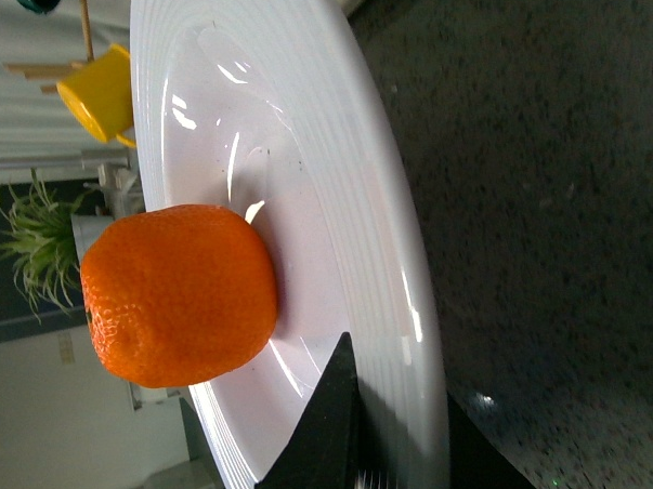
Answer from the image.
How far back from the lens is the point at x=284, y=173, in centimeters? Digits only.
14.1
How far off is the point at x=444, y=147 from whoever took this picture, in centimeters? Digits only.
16.9
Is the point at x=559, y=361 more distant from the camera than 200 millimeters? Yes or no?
No
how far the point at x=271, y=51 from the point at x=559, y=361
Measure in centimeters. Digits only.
13.1
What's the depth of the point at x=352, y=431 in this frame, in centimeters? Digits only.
7.0
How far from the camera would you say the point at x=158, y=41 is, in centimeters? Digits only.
14.9
